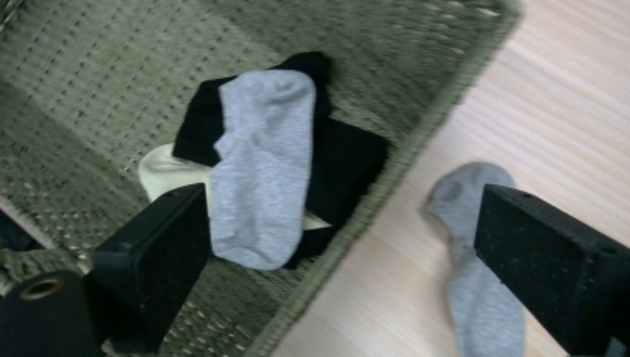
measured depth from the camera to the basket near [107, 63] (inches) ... 11.7
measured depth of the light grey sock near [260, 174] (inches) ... 9.1
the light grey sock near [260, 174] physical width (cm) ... 6.5
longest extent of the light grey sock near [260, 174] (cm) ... 14.1
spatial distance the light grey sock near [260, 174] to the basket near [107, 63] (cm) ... 19.7
